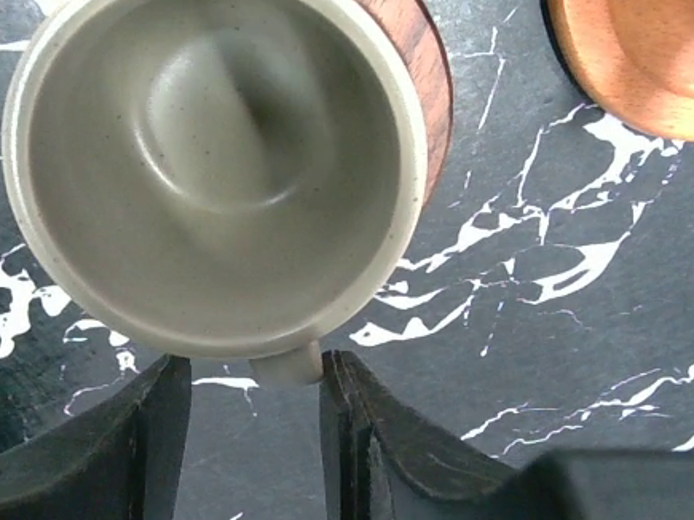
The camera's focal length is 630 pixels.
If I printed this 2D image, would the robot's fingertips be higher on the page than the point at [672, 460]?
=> yes
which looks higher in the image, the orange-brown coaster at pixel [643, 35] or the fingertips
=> the orange-brown coaster at pixel [643, 35]
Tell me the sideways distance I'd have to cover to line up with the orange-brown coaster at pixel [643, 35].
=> right 3.5 in
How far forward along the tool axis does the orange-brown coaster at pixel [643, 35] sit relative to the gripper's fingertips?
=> 2.0 in
